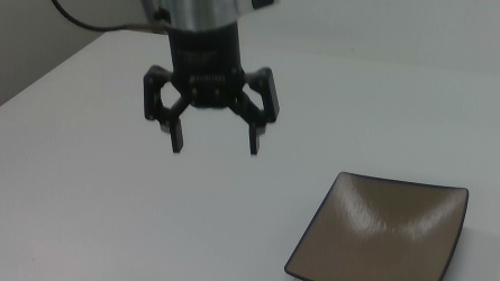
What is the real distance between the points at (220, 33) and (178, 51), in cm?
5.0
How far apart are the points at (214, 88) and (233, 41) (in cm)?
5.9
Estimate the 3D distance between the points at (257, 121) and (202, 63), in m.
0.099
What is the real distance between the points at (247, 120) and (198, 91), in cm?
6.5
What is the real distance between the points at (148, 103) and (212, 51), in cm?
11.7
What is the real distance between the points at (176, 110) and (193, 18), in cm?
13.0
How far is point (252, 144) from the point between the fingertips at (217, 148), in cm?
4.9
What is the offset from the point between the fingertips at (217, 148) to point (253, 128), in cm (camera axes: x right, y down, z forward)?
4.6, -2.6, -3.0
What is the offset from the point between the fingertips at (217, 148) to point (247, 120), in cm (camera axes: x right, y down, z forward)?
4.1, -3.5, -3.5
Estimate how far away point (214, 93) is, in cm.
75.7
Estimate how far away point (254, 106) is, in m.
0.791
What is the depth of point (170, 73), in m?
0.771
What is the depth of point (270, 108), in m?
0.768
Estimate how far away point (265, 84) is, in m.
0.755
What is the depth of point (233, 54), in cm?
74.0
